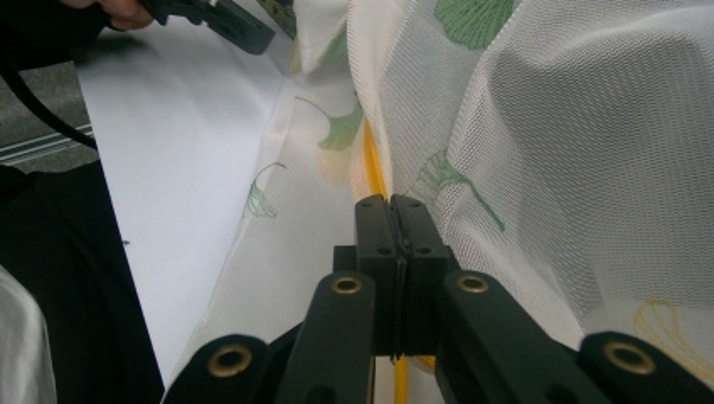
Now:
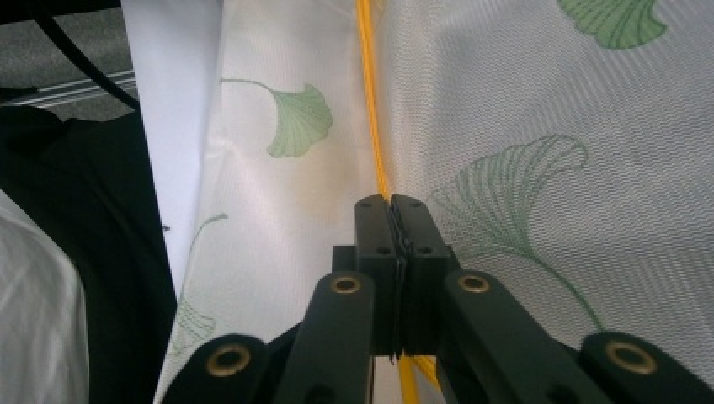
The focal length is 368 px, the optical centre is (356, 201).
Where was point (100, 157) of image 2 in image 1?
[60, 203]
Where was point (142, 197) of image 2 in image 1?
[102, 235]
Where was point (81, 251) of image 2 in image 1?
[46, 286]
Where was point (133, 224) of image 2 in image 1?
[95, 259]
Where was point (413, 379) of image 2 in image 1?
hidden
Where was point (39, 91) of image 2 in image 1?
out of view
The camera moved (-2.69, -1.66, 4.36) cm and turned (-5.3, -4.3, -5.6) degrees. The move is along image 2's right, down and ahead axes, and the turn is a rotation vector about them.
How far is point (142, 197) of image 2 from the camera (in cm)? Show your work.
In image 1: (102, 235)
Lens distortion: small
Corrected for the turn = (102, 235) rotated by (5.3, 4.3, 5.6) degrees = (141, 178)
Parallax in y = 178 - 197 = -19 px
Pixels from centre = 178 - 201 = -23 px
Depth = (focal length * move down - pixels from centre * move ahead) / parallax = (368 * (-1.66) - (-23) * 4.36) / (-19) = (-610.88 - (-100.28)) / (-19) = -510.6 / (-19) = 26.9 cm
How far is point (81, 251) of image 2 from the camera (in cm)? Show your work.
In image 1: (46, 286)
Lens distortion: small
Corrected for the turn = (46, 286) rotated by (5.3, 4.3, 5.6) degrees = (89, 220)
Parallax in y = 220 - 251 = -31 px
Pixels from centre = 220 - 201 = 19 px
Depth = (focal length * move down - pixels from centre * move ahead) / parallax = (368 * (-1.66) - 19 * 4.36) / (-31) = (-610.88 - 82.84) / (-31) = -693.72 / (-31) = 22.4 cm
